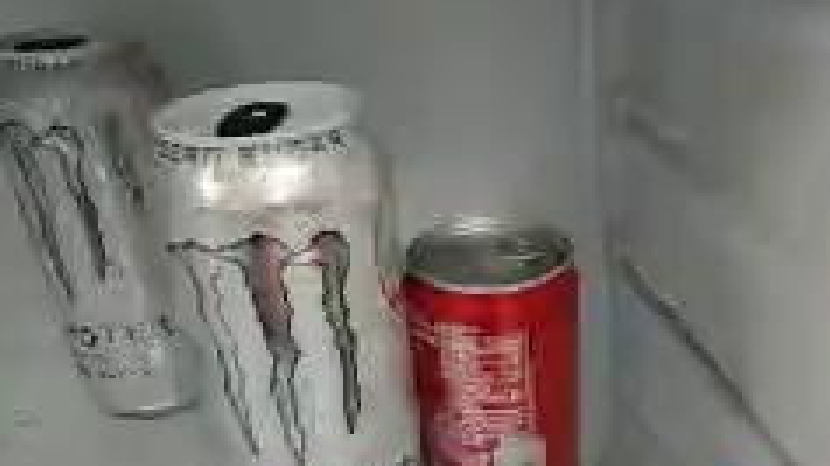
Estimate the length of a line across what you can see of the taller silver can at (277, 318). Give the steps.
Actual span ≈ 5.7 cm
Endpoints: (185, 329), (394, 306)
Apparent span = √((394 - 185)² + (329 - 306)²) = 210 px
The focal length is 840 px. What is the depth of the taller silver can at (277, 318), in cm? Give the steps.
Distance = focal length × actual span / apparent span = 840 × 5.7 / 210 = 22.8 cm
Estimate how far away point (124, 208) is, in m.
0.329
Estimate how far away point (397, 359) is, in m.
0.250
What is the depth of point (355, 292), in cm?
22.7
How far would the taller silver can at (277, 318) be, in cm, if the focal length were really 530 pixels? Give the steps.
Distance = focal length × actual span / apparent span = 530 × 5.7 / 210 = 14.4 cm
